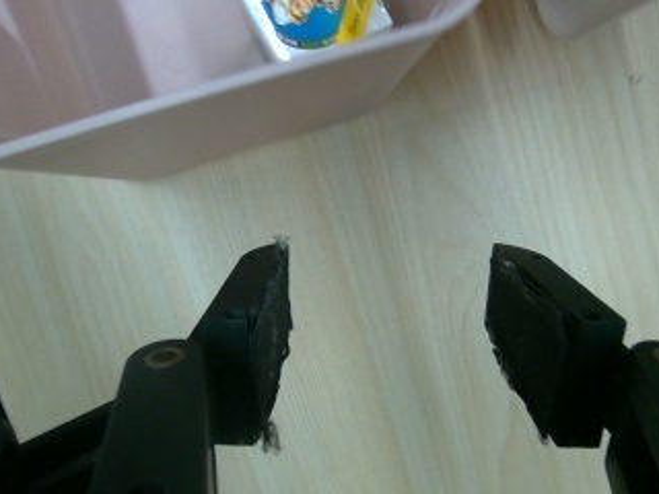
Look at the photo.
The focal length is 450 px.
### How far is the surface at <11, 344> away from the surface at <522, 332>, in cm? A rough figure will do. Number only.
25

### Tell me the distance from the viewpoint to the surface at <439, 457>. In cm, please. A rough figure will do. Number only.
25

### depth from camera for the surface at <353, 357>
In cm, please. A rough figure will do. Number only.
24

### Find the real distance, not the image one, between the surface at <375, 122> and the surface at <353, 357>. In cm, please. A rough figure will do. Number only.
13

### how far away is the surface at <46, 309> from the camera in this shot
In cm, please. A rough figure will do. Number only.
23

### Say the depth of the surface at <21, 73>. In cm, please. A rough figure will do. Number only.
22

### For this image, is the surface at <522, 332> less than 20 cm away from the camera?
yep

